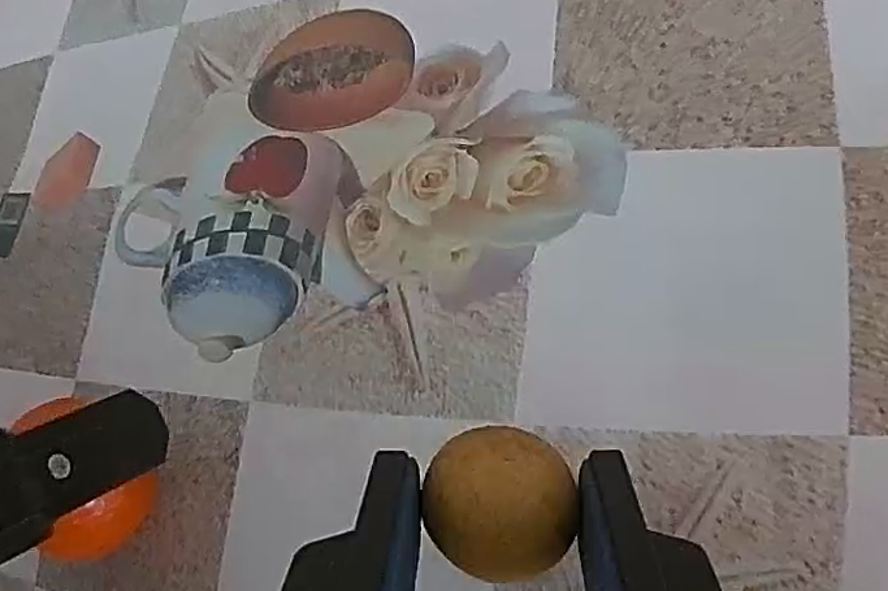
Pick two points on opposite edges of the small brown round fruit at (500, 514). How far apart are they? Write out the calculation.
True size ≈ 2.4 cm
Opposite edges: (500, 426), (500, 581)
Size in pixels = 581 − 426 = 155 px
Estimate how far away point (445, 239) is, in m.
0.180
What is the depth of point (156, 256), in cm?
21.1
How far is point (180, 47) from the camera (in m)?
0.242
